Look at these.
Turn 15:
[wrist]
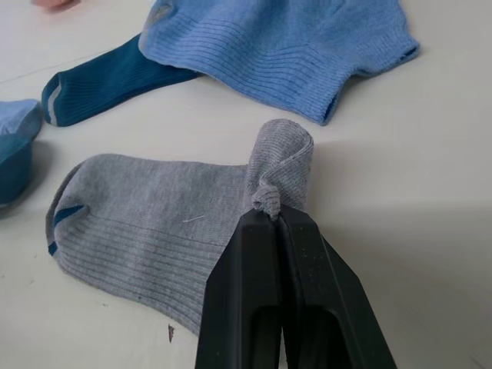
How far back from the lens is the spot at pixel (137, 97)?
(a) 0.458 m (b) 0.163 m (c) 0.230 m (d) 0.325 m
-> c
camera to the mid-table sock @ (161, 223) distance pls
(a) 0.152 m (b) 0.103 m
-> a
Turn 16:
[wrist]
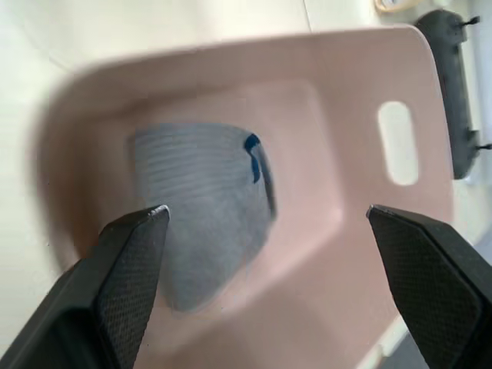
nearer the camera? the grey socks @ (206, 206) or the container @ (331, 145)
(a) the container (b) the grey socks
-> b
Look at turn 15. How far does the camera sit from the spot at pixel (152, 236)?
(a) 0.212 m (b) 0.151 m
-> b
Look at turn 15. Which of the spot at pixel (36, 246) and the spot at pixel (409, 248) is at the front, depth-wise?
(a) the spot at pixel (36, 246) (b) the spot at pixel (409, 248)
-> b
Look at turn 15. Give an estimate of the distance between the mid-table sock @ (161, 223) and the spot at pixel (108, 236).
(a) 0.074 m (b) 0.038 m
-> b
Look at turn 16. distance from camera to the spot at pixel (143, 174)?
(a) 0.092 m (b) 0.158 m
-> b
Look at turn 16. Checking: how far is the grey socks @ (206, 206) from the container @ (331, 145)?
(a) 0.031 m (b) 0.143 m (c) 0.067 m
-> b
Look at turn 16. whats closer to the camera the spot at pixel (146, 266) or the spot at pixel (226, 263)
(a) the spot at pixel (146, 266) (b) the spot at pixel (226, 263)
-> a
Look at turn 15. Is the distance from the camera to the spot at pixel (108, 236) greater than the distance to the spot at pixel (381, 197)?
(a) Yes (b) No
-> a
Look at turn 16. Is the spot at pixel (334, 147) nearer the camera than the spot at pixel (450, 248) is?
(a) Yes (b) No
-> b
